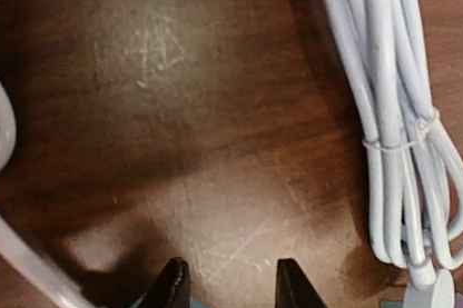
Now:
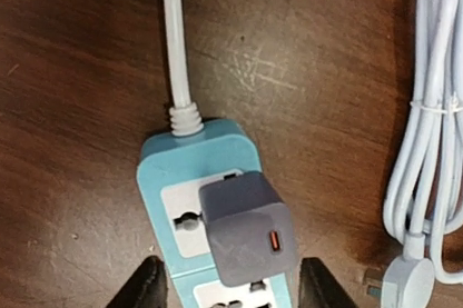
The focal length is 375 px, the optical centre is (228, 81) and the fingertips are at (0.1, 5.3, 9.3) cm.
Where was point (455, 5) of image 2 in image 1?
[389, 7]
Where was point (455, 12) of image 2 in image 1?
[392, 18]
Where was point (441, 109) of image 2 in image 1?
[407, 142]
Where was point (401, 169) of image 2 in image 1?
[379, 214]
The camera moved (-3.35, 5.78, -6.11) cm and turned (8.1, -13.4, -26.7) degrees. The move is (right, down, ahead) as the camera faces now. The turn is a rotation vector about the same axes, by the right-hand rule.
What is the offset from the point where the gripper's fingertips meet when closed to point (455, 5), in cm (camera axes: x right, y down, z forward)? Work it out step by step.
Match in image 1: (389, 7)
Lens distortion: too large to triangulate
Depth ≈ 15.3 cm
Right of the camera ≈ 10.7 cm
Down from the camera ≈ -3.6 cm
Offset = (right, down, depth) - fingertips = (10.7, -3.6, 15.3) - (0.1, 5.3, 9.3) = (10.6, -8.9, 6.0) cm
Between the fingers? no
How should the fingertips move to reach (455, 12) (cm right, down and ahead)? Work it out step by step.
Match in image 1: (392, 18)
Lens distortion: significant, but it mostly cancels in the depth
With the camera's turn undone = (392, 18) rotated by (-8.1, 13.4, 26.7) degrees = (508, 179)
Disparity in y = 179 - 12 = 167 px
Pixels from centre = 179 - 81 = 98 px
Depth = (focal length × move down - pixels from centre × move ahead) / disparity = (375 × 5.78 - 98 × (-6.11)) / 167 = (2167.5 - (-598.78)) / 167 = 2766.28 / 167 = 16.6 cm
Right of the camera ≈ 11.6 cm
Down from the camera ≈ -3.5 cm
Offset = (right, down, depth) - fingertips = (11.6, -3.5, 16.6) - (0.1, 5.3, 9.3) = (11.5, -8.8, 7.3) cm
Between the fingers? no
